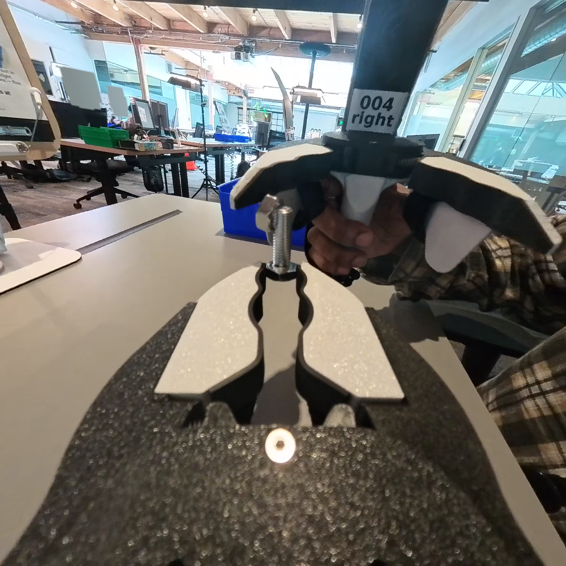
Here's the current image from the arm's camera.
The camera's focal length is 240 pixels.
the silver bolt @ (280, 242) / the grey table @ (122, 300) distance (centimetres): 29.1
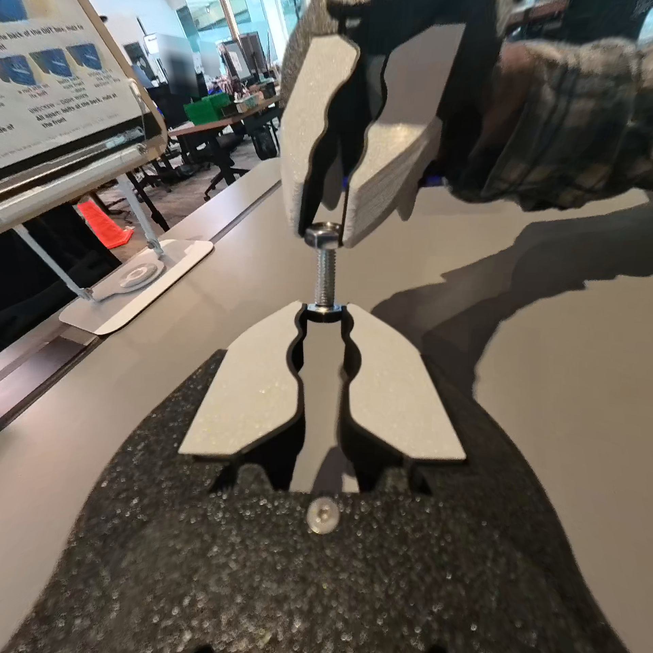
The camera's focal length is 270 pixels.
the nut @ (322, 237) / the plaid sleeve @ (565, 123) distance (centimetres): 20.6
